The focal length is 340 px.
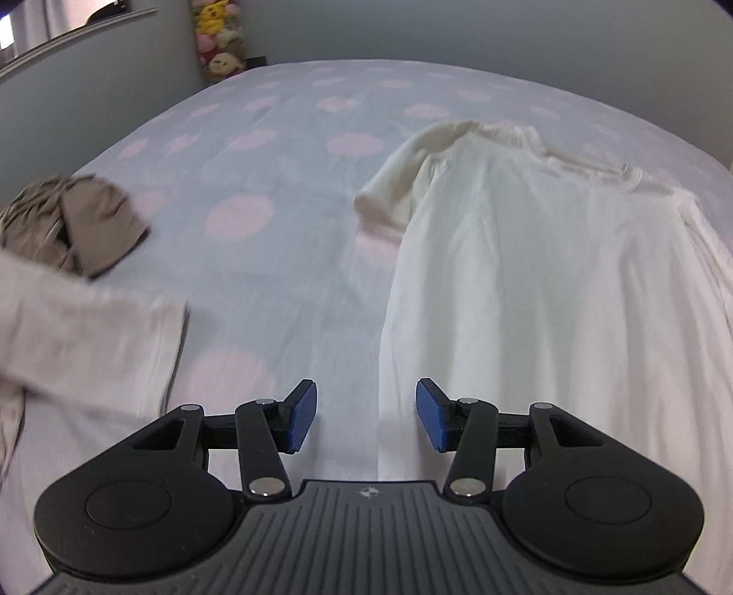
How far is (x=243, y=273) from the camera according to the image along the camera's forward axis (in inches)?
9.68

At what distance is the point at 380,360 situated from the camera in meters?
0.20

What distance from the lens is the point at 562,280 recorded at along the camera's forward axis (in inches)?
9.47

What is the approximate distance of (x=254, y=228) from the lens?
280mm

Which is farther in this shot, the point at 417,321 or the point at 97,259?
the point at 97,259

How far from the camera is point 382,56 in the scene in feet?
4.43

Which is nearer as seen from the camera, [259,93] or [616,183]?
[616,183]

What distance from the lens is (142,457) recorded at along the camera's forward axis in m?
0.06

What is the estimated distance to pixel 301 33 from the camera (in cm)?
133.4

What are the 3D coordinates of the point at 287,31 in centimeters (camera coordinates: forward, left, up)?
(133.4, 43.2, 146.6)

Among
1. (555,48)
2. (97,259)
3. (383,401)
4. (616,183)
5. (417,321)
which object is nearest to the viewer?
(383,401)

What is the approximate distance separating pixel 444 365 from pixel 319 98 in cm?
52.3

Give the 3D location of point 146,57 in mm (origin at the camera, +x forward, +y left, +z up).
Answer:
(1038, 1060, 1203)

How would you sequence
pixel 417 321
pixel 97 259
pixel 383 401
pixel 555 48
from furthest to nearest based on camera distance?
pixel 555 48 → pixel 97 259 → pixel 417 321 → pixel 383 401

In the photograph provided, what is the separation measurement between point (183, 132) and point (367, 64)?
20.96 inches

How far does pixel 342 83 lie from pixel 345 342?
0.60m

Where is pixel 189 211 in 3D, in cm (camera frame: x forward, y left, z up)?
(30.5, 18.1, 9.9)

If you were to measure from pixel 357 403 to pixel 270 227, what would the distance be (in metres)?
0.17

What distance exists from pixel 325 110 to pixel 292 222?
0.29m

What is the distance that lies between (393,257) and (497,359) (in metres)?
0.11

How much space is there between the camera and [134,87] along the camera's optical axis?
1.05 m

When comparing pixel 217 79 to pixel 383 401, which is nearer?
pixel 383 401

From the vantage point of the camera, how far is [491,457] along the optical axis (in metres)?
0.07
